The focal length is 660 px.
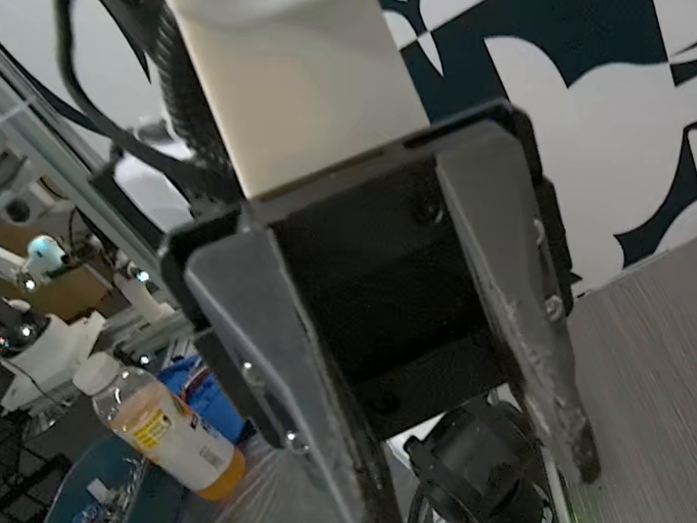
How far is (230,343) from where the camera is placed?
156 mm

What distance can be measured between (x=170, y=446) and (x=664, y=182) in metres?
0.613

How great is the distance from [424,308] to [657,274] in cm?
56.7

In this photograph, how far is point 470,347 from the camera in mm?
183

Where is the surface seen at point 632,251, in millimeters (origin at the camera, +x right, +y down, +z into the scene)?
(346, -15, 761)

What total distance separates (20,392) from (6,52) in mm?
774

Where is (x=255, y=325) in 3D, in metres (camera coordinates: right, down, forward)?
(-0.017, 0.013, 0.147)

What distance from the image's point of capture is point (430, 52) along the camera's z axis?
66.7cm

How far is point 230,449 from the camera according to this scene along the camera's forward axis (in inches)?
32.38

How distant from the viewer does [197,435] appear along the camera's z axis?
31.22 inches

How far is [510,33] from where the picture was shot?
65.1 cm

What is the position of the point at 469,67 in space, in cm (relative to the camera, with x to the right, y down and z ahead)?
(12.3, -17.5, 66.9)

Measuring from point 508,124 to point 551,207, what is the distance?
0.024 meters

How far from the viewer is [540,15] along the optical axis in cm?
64.1

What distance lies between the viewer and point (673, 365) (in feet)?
1.841

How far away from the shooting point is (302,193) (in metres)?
0.175
